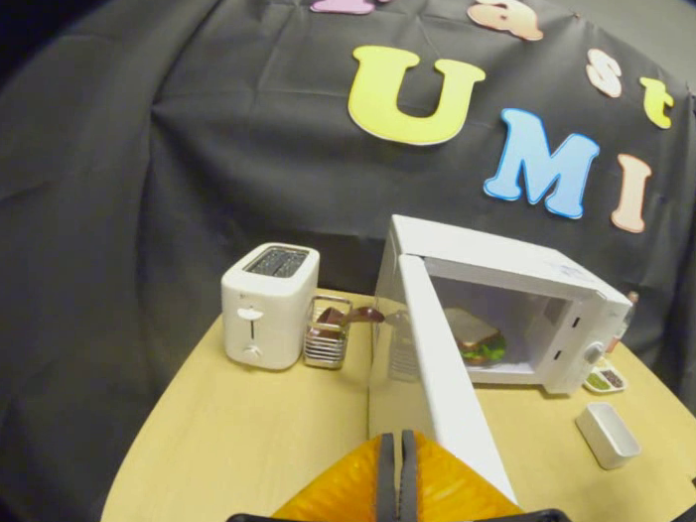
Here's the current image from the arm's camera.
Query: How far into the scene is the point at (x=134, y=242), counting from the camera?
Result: 691 millimeters.
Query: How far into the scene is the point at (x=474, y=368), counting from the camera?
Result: 535 millimeters.
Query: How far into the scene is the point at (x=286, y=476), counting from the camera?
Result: 311 millimeters.
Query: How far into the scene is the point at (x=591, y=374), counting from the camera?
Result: 556 millimeters.
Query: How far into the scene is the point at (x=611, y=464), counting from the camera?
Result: 280 millimeters.
